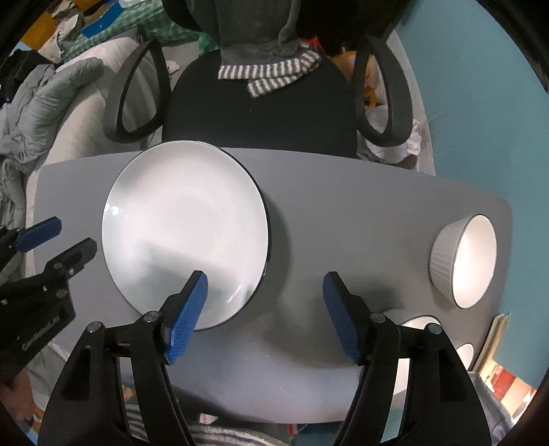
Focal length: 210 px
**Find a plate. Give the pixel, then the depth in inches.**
(185,233), 7.5 in

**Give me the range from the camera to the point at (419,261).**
7.9 in

